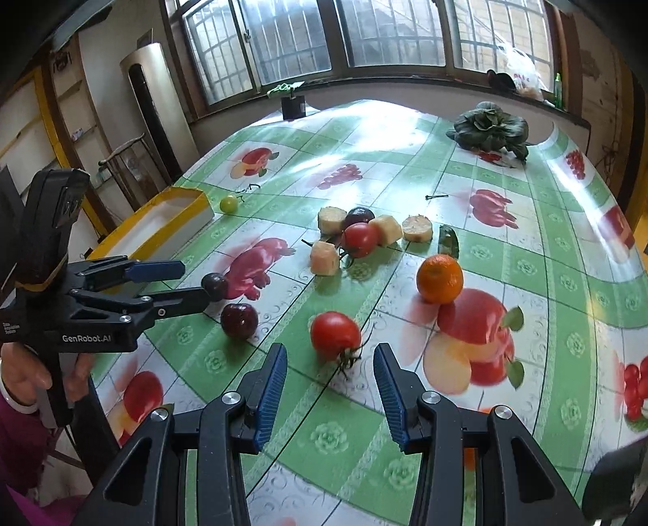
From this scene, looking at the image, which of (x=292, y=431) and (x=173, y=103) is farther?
(x=173, y=103)

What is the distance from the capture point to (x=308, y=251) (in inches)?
9.52

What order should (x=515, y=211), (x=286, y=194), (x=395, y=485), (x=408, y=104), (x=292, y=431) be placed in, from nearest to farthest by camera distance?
(x=395, y=485) < (x=292, y=431) < (x=515, y=211) < (x=286, y=194) < (x=408, y=104)

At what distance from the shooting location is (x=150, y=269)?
0.612 ft

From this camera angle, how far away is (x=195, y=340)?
0.633ft

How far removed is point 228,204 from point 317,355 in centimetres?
26.4

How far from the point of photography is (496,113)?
1.029 ft

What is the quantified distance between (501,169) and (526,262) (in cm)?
24.2

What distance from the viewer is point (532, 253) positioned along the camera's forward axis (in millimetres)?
186

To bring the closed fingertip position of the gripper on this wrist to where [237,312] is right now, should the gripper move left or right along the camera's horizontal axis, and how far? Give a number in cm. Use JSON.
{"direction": "left", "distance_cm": 6.7}

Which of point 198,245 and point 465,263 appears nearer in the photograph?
point 465,263

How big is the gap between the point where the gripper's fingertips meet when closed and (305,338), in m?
0.052

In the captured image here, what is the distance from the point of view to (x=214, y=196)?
0.388 metres

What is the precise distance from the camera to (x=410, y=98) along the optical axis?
93.7 cm

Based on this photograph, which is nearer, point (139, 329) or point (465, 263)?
point (139, 329)

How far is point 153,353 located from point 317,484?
18.6 centimetres

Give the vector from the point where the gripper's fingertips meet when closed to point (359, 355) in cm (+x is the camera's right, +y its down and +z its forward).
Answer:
(2.2, 0.8, 3.2)

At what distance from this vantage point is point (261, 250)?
257 millimetres

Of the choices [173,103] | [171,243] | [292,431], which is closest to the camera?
[292,431]

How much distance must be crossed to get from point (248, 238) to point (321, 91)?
53.10 inches

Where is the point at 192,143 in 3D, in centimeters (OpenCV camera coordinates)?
(-109.4, -119.0, 159.3)

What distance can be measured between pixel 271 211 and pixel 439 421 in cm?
30.0

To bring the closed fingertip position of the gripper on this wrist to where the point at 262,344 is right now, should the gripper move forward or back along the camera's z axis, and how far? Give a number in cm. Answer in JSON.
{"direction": "forward", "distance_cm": 5.2}

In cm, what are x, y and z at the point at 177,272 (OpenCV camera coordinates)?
(-14.0, -1.5, 20.8)

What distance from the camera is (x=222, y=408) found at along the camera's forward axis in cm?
7.0

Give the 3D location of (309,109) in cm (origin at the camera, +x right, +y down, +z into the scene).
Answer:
(-4.4, -48.8, 55.5)

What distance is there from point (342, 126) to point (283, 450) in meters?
0.539
